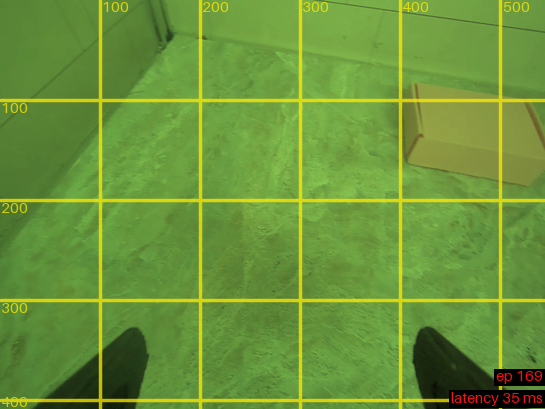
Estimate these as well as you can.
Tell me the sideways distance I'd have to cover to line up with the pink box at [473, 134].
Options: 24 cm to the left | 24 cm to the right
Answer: 24 cm to the right
